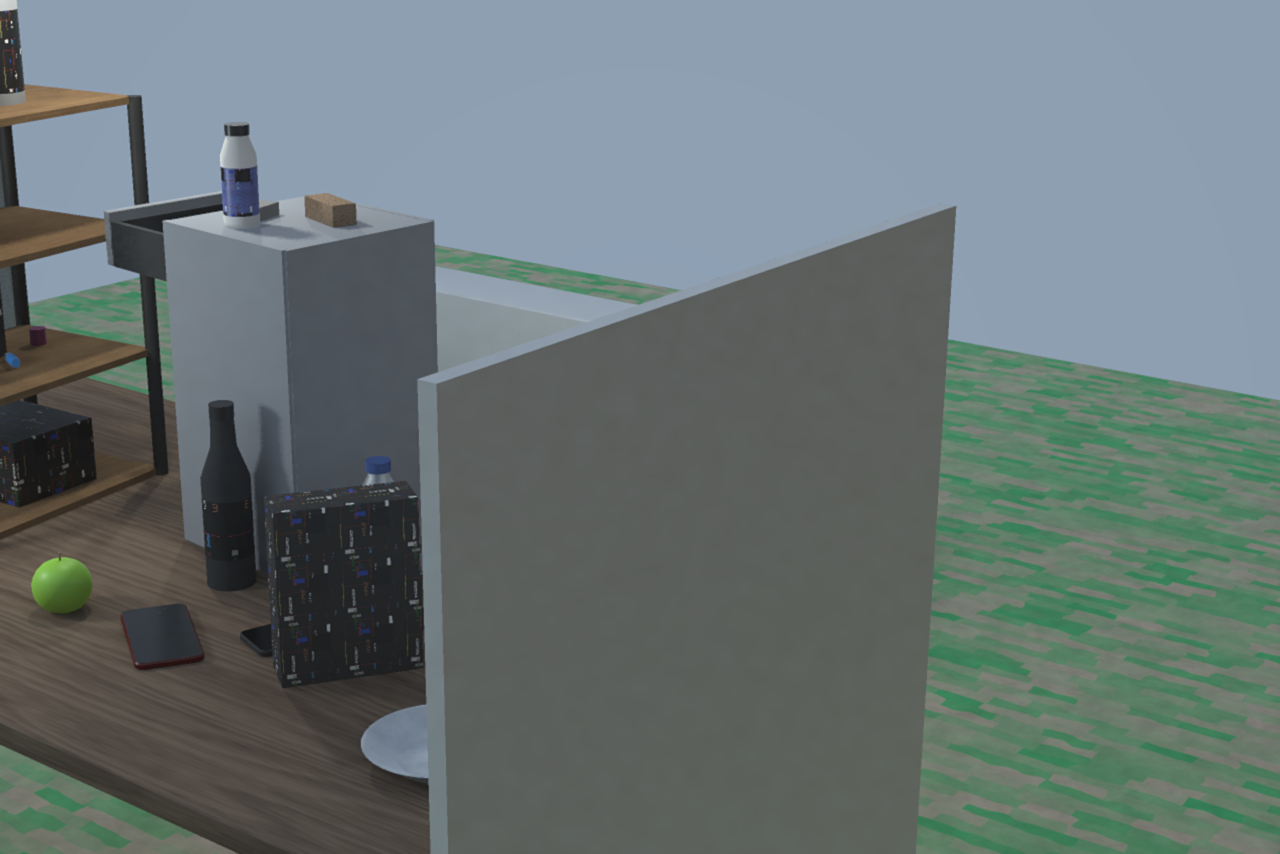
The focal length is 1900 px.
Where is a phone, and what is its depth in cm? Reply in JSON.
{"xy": [161, 636], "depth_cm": 217.1}
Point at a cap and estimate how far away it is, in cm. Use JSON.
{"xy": [37, 335], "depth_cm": 266.2}
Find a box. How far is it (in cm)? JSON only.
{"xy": [330, 210], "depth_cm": 231.8}
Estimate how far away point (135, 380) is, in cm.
632.1
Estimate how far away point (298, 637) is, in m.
2.053
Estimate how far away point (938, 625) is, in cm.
449.6
